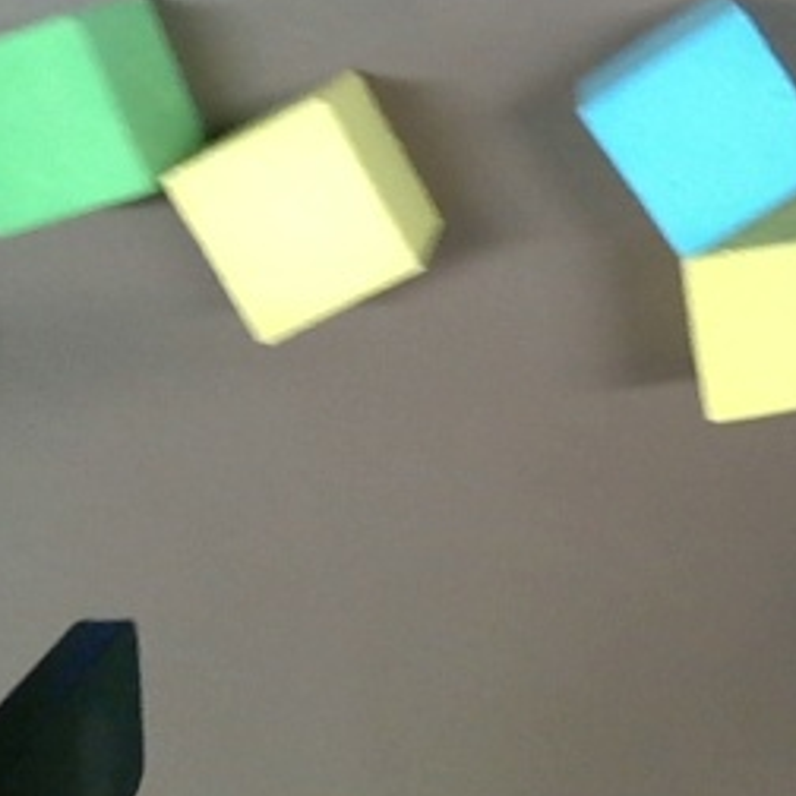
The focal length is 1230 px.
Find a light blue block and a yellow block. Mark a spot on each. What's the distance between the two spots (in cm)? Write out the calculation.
Light blue block: at (699, 115), depth: about 38.0 cm
Yellow block: at (311, 216), depth: about 39.2 cm
Offset across the image: about 12.7 cm
Depth offset = 39.2 - 38.0 = 1.2 cm
Total distance = sqrt(offset across the image^2 + depth offset^2) = sqrt(12.7^2 + 1.2^2) = 12.8 cm
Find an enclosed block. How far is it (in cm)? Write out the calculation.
Position in the image: (58, 121)
Edges: (28, 26), (87, 209)
Size in pixels = sqrt((87 - 28)^2 + (209 - 26)^2) = 192 px
Physical size: about 6.0 cm
Distance = focal length * physical size / size in pixels = 1230 * 6.0 / 192 = 38.4 cm
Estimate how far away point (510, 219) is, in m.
0.453
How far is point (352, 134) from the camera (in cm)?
39.4
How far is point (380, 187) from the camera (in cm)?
39.6
